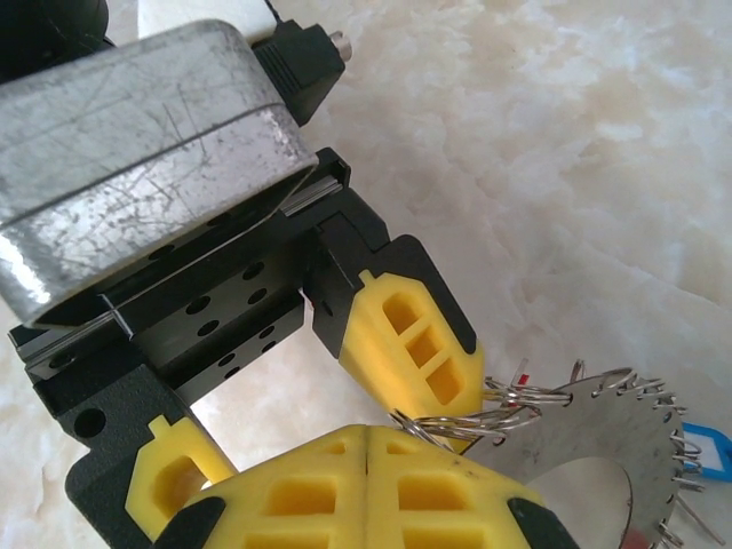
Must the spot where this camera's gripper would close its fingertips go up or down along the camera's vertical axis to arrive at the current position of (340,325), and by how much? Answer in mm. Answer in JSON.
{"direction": "up", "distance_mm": 21}

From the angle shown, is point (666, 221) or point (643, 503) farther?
point (666, 221)

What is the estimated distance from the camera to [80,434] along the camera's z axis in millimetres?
97

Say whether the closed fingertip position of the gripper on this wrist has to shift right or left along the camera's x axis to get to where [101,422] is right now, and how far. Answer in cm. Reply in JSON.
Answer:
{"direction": "left", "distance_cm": 6.0}

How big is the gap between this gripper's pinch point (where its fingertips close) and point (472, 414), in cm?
4.0

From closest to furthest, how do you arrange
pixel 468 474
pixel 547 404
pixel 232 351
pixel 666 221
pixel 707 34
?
pixel 468 474, pixel 547 404, pixel 232 351, pixel 666 221, pixel 707 34

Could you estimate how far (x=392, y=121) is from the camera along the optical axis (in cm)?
31.5

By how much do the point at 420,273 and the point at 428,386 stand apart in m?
0.03

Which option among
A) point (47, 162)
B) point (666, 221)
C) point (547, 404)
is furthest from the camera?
point (666, 221)

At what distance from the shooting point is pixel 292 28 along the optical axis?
70 mm

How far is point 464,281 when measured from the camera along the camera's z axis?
10.00 inches

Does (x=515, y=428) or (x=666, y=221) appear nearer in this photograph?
(x=515, y=428)

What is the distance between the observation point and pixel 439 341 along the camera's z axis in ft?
0.41

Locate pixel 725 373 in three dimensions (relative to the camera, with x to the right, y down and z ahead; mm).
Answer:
(168, 44, 208)

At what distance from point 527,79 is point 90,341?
30.7cm

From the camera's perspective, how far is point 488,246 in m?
0.26

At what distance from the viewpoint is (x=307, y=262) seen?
138 mm

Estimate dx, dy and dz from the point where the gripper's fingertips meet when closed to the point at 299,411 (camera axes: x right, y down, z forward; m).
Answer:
(-0.037, 0.036, 0.148)

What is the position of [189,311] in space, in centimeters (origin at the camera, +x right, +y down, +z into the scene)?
(-4.3, 0.8, 10.9)

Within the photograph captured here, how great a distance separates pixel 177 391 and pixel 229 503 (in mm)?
84

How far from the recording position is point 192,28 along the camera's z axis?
0.06 m

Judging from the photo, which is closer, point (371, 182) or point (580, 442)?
point (580, 442)

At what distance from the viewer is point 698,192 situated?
248mm

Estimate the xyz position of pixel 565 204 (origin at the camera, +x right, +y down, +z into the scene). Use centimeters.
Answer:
(11.6, -4.4, 26.2)

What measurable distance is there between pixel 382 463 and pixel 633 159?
26.7 cm

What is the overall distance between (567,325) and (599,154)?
0.370 ft
